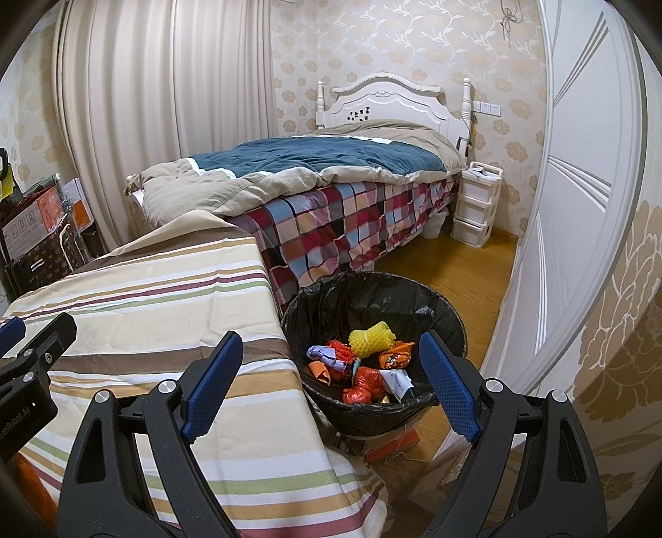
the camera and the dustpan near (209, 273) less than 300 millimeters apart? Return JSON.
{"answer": null}
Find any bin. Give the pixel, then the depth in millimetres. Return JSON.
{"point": [372, 298], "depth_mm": 463}
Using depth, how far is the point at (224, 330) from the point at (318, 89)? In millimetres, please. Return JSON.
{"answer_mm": 2780}
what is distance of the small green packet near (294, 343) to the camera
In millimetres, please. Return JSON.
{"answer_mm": null}
